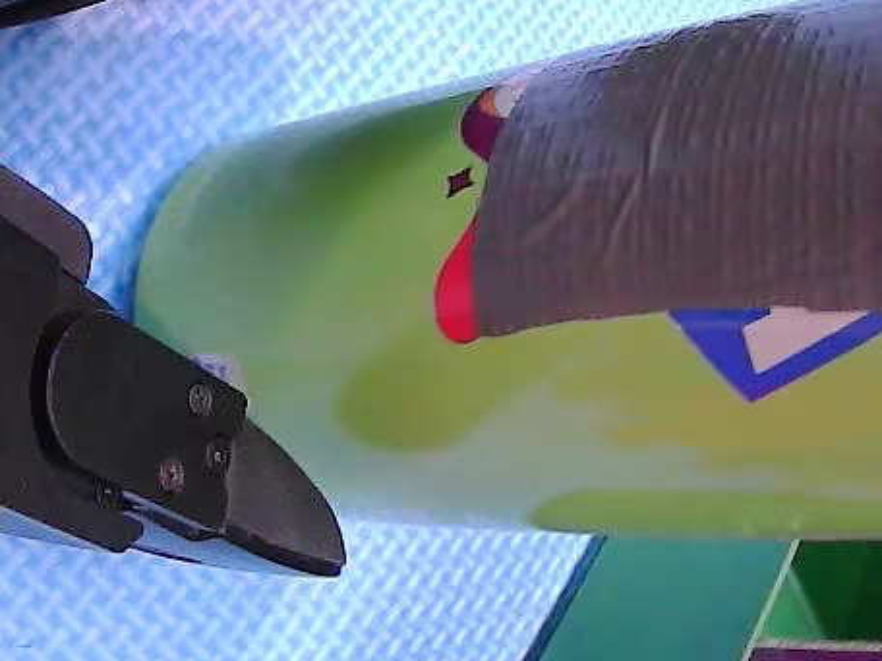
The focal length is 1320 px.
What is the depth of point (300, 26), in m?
0.21
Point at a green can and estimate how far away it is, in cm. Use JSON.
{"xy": [875, 261], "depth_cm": 10.9}
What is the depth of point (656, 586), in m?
0.23
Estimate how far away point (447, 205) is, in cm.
14.1
